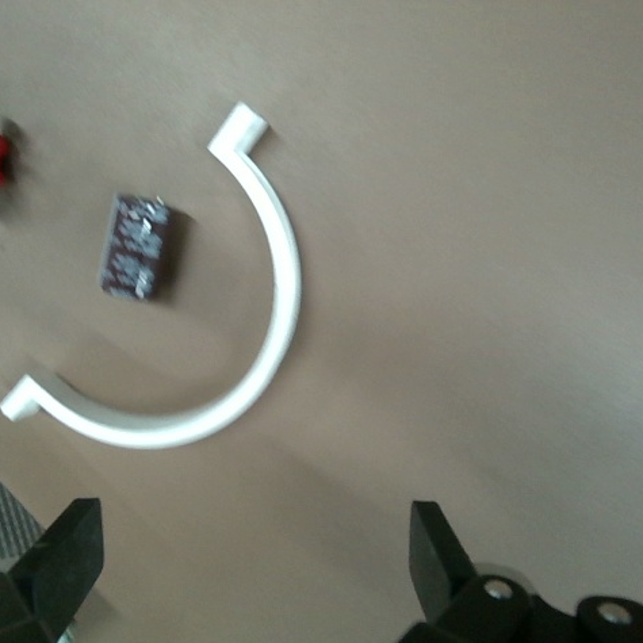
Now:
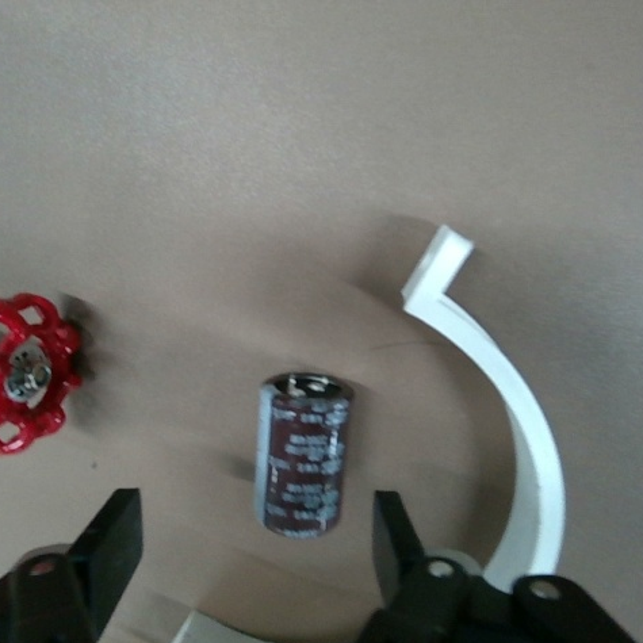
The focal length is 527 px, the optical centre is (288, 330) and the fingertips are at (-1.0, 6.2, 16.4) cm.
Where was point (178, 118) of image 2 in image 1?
[102, 8]
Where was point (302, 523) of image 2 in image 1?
[123, 286]
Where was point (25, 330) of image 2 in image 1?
out of view
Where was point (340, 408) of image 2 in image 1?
[162, 212]
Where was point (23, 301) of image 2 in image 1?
out of view
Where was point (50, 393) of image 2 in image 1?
out of view
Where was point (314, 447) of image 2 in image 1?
[139, 231]
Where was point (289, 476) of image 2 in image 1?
[118, 249]
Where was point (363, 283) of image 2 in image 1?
[195, 137]
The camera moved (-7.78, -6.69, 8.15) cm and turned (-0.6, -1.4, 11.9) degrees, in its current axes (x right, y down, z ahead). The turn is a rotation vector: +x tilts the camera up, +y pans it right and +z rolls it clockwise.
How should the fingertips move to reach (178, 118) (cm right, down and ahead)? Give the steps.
Same point in image 1: (102, 8)
Lens distortion: small
Corrected for the turn = (102, 8) rotated by (0.6, 1.4, -11.9) degrees = (53, 48)
Shift in x = 53 - 178 = -125 px
Pixels from centre = 53 - 288 = -235 px
Depth = (focal length * move right - pixels from centre * move ahead) / shift = (527 * (-7.78) - (-235) * 8.15) / (-125) = (-4100.06 - (-1915.25)) / (-125) = -2184.81 / (-125) = 17.5 cm
Right of the camera = (x - centre x) * depth / focal length = (178 - 288) * 17.5 / 527 = -3.7 cm
Down from the camera = (y - centre y) * depth / focal length = (118 - 330) * 17.5 / 527 = -7.0 cm
From the fingertips = (right, down, depth) - fingertips = (-3.7, -7.0, 17.5) - (-1.0, 6.2, 16.4) = (-2.7, -13.2, 1.1) cm
Between the fingers? no
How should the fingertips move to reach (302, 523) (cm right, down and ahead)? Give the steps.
Same point in image 1: (123, 286)
Lens distortion: small
Corrected for the turn = (123, 286) rotated by (0.6, 1.4, -11.9) degrees = (131, 314)
Shift in y = 314 - 523 = -209 px
Pixels from centre = 314 - 330 = -16 px
Depth = (focal length * move down - pixels from centre * move ahead) / shift = (527 * (-6.69) - (-16) * 8.15) / (-209) = (-3525.63 - (-130.4)) / (-209) = -3395.23 / (-209) = 16.2 cm
Right of the camera = (x - centre x) * depth / focal length = (302 - 288) * 16.2 / 527 = 0.4 cm
Down from the camera = (y - centre y) * depth / focal length = (523 - 330) * 16.2 / 527 = 5.9 cm
From the fingertips = (right, down, depth) - fingertips = (0.4, 5.9, 16.2) - (-1.0, 6.2, 16.4) = (1.4, -0.3, -0.2) cm
Between the fingers? yes
